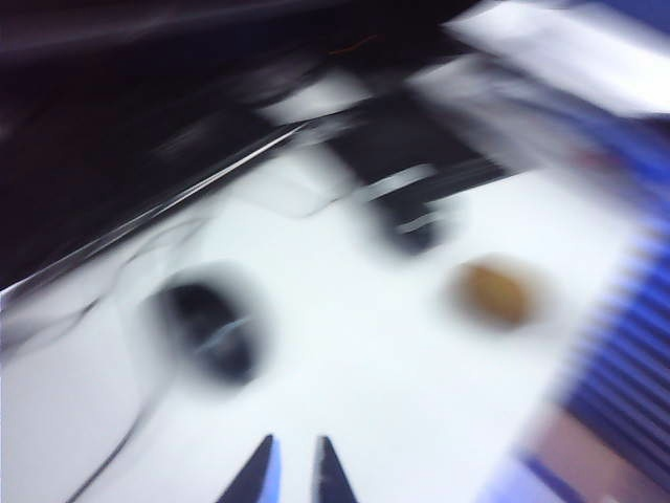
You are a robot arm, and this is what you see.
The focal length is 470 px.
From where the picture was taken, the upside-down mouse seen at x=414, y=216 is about 45.3 centimeters away.
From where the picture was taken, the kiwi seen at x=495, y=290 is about 41.6 centimeters away.
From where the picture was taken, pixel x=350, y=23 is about 68.9 centimeters away.
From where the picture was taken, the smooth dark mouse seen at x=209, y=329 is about 35.4 centimeters away.
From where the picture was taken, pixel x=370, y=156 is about 58.8 centimeters away.
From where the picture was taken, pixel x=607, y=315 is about 45.7 centimeters away.
